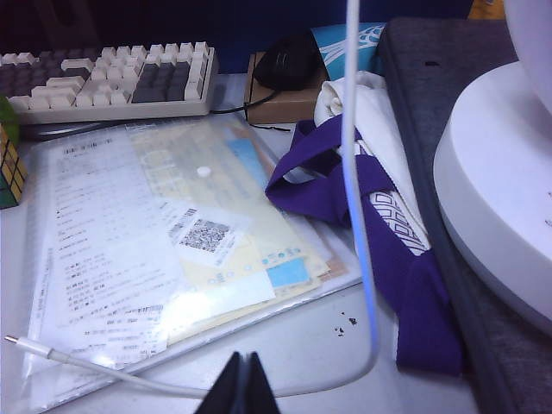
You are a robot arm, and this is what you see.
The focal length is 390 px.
Looking at the image, how far left or right of the fingertips is the document folder near <154, 259> (cm)?

left by 8.2 centimetres

Teleop check — nudging the hand 10 centimetres forward, would it still be short of the document folder near <154, 259>? Answer yes or no.

yes

